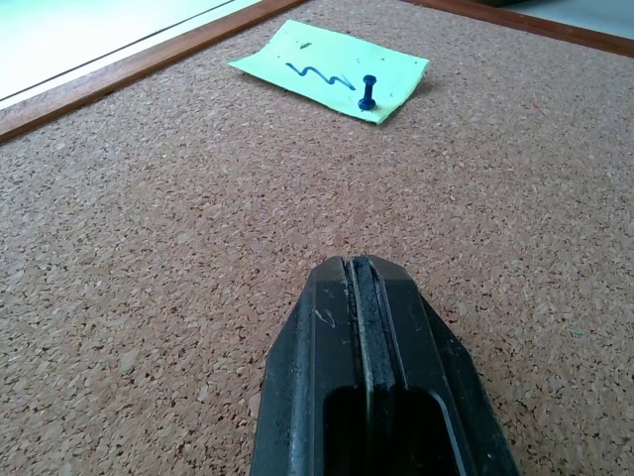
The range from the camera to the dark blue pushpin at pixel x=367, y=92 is 164 mm.
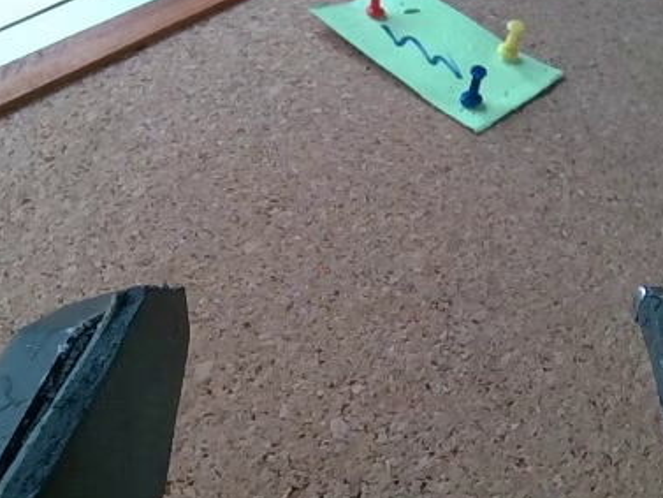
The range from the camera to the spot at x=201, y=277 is 178 mm.
